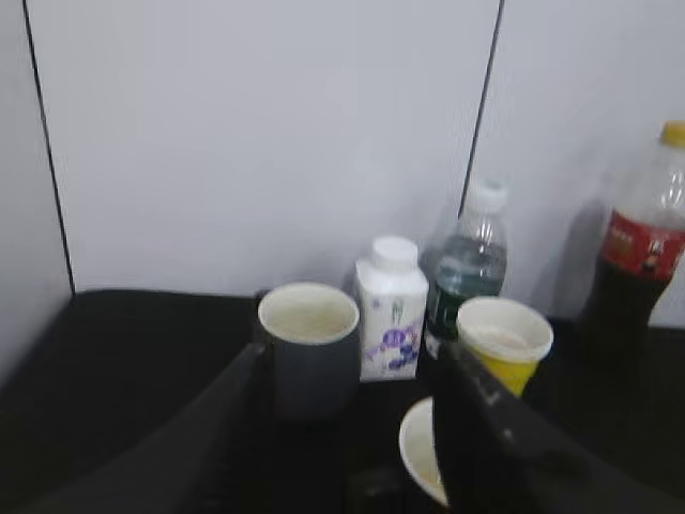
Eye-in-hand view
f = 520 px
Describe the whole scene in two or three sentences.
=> Several cups and bottles stand on a black surface in front of a plain pale wall with thin dark seams. There is a dark grey cup, a yellow cup with a white rim, a white bottle with purple designs, a clear bottle with a white cap, and a bottle of dark drink with a red label. Dark, blurry gripper fingers reach in from the bottom, near another pale-rimmed cup.
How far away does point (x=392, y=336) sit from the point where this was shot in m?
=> 0.449 meters
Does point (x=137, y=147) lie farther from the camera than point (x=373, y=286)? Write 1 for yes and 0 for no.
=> 1
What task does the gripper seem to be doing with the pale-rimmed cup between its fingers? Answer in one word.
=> Grasping
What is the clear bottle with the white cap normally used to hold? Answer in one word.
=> Water
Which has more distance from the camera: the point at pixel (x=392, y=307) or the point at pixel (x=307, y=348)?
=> the point at pixel (x=392, y=307)
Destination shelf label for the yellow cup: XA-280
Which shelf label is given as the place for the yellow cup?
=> Shelf XA-280
